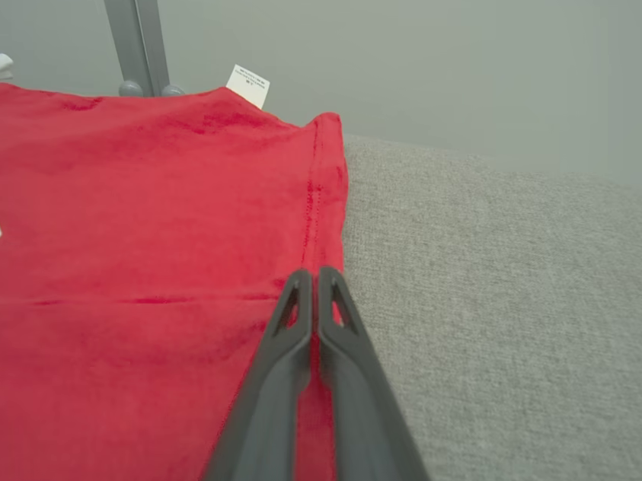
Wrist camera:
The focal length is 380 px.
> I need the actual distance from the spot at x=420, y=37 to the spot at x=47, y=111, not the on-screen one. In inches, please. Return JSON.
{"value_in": 17.5}
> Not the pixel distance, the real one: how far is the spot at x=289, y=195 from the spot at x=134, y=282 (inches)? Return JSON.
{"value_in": 3.2}
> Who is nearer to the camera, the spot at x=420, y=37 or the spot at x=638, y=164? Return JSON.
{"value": "spot at x=420, y=37"}
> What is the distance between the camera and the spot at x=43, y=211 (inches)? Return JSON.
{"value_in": 6.1}
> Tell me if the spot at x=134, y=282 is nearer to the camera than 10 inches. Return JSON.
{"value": true}
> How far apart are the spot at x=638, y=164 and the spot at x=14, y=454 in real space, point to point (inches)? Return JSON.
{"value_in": 30.7}
